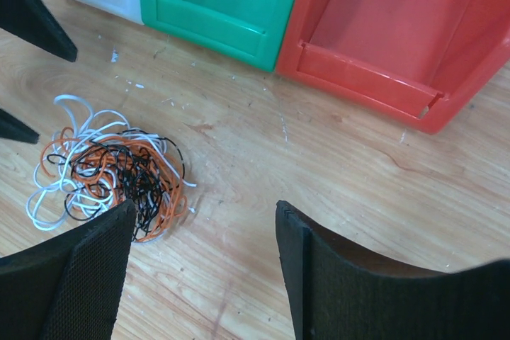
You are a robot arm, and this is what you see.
If you cut the photo in half but wanted to keep the red rectangular bin at pixel <403, 54>, which half would you keep, left or right?
Answer: right
Would nudging the camera leftward bring the red rectangular bin at pixel <403, 54> closer to the middle of the view?
Answer: no
